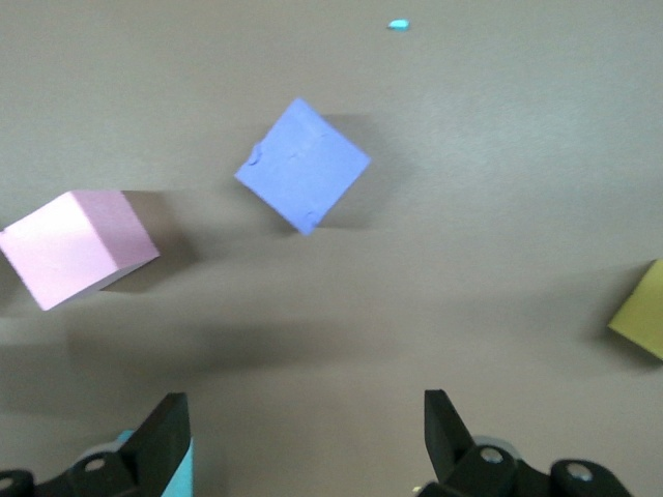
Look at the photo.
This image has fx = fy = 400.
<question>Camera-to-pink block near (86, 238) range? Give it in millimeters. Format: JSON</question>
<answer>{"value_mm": 260}</answer>
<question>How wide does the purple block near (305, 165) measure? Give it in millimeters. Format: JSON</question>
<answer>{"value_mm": 58}</answer>
